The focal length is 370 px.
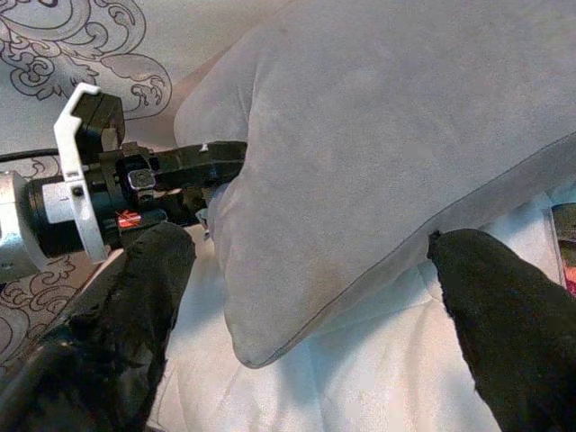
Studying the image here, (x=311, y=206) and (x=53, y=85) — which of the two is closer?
(x=311, y=206)

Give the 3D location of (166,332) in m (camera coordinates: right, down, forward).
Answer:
(-0.026, 0.025, 0.081)

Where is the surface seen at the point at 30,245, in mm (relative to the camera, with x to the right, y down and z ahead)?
(-128, 14, 187)

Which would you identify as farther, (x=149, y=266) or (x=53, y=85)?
(x=53, y=85)

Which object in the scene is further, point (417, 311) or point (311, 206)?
point (417, 311)

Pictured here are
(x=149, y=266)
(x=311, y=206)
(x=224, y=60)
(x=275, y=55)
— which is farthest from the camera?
(x=224, y=60)

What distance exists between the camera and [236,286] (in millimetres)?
185

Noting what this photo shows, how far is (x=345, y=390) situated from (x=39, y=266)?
18.8cm

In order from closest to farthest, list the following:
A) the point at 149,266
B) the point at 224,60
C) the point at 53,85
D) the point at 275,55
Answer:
the point at 149,266 < the point at 275,55 < the point at 224,60 < the point at 53,85

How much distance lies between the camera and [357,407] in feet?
0.73

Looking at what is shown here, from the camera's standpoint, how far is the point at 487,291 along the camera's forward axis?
0.08 m

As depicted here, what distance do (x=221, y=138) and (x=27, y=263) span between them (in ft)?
0.42

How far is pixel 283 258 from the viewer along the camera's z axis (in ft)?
0.60

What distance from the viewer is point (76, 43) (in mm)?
361

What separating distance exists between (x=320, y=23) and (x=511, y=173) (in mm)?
147

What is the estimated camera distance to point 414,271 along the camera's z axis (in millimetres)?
255

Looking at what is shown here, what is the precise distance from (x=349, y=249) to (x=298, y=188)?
0.04 metres

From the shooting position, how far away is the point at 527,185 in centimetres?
20.6

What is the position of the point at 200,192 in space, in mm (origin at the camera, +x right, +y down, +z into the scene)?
(-55, -16, 238)

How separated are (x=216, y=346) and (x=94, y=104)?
191mm

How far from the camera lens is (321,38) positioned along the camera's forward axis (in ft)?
0.74

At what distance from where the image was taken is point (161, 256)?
84 millimetres

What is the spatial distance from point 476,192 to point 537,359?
140 mm
